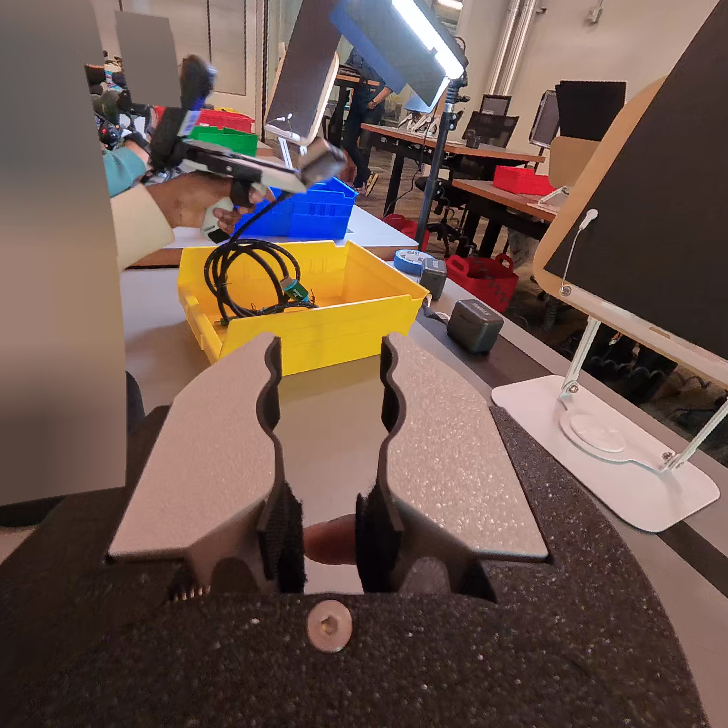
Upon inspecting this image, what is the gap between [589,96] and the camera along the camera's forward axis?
157.3 centimetres

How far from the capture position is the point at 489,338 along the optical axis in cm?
61.7

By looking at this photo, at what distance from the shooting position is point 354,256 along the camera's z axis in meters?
0.654

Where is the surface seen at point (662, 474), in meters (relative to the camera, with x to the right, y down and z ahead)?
(0.339, 0.127, 0.468)

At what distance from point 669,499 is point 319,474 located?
1.234 ft

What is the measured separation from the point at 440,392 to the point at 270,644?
67mm

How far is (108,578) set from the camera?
0.056m

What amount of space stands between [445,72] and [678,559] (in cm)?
87.0

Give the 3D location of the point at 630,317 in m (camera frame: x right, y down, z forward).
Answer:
(0.268, -0.047, 0.412)

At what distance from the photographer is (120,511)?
0.065m

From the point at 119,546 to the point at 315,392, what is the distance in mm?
418

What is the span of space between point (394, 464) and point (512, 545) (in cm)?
2.5

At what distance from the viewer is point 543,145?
279.0 centimetres

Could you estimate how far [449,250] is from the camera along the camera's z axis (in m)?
3.467

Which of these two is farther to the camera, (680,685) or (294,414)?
(294,414)

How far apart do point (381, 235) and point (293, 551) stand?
0.813 metres

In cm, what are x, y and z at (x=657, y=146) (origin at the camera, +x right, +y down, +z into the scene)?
(29.2, -21.8, 40.7)

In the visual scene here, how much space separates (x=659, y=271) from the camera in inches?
15.61

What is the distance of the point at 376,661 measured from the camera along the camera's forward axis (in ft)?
0.155
